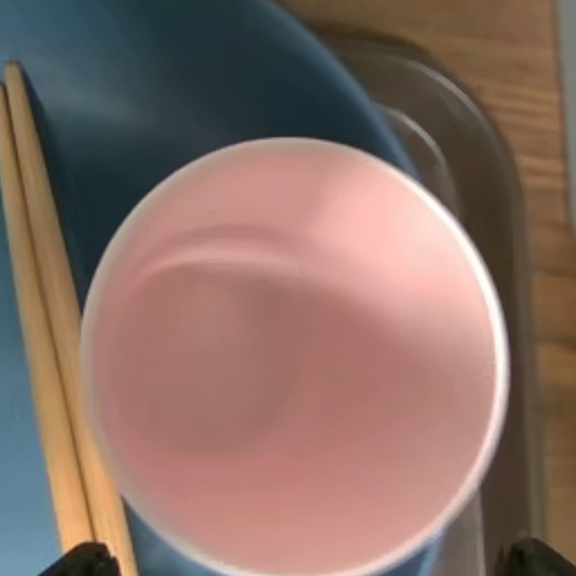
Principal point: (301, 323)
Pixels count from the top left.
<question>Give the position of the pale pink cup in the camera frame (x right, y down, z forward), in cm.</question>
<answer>0.8, 1.8, 15.4</answer>
